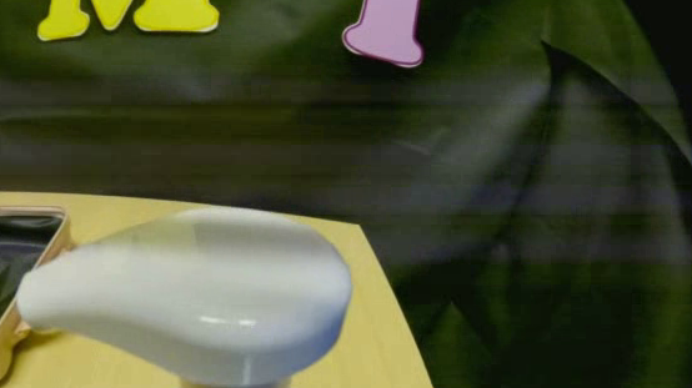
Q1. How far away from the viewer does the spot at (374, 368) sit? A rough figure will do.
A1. 50 centimeters

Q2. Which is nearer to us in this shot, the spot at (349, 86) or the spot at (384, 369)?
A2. the spot at (384, 369)

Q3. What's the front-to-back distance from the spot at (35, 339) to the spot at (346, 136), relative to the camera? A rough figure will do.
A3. 44 centimeters

